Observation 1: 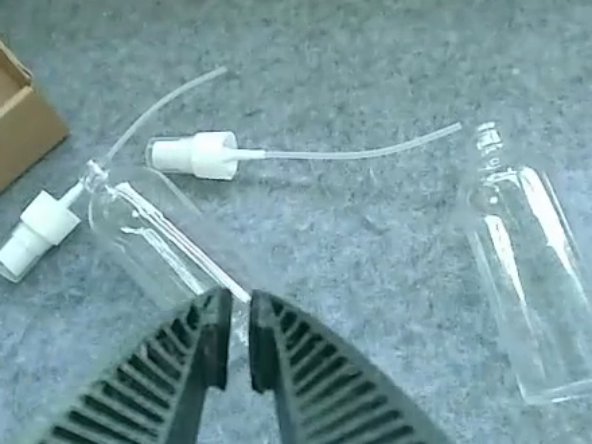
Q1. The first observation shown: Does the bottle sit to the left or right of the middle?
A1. right

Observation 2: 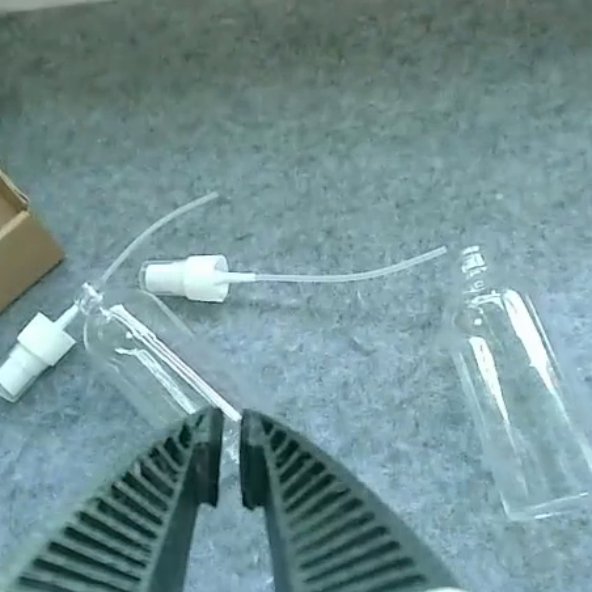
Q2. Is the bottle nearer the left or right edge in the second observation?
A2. right

